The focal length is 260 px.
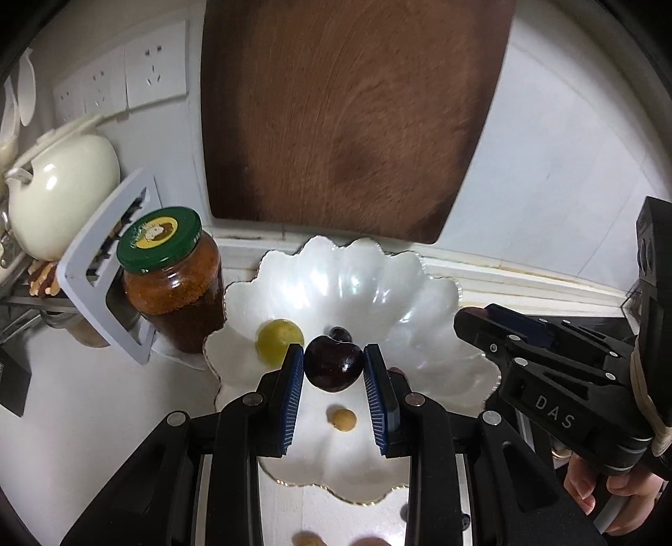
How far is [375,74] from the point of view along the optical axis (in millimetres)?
160

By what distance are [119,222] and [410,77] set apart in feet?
1.027

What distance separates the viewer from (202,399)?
0.759ft

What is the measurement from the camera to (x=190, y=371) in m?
0.249

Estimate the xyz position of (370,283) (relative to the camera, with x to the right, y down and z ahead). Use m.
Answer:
(0.049, -0.002, 0.332)

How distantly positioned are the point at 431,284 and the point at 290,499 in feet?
0.947

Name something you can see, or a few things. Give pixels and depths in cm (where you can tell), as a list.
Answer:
- small dark berry (340, 334)
- small tan fruit (342, 419): 21.7 cm
- white scalloped bowl (433, 303): 30.6 cm
- dark cherry (334, 368): 11.3 cm
- white desk (105, 403)

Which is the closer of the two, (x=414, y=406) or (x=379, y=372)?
(x=414, y=406)

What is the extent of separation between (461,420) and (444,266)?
0.316 m

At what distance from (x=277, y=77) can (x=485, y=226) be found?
31.2 cm

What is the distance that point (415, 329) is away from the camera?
1.015 ft

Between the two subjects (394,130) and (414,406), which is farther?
(394,130)

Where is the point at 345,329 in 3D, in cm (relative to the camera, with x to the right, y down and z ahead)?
(1.6, 5.3, 30.5)

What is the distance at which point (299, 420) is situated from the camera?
0.225 meters

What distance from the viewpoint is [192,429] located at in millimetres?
64

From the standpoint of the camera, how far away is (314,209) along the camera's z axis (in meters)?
0.266

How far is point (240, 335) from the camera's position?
0.794ft

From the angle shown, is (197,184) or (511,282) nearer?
(197,184)
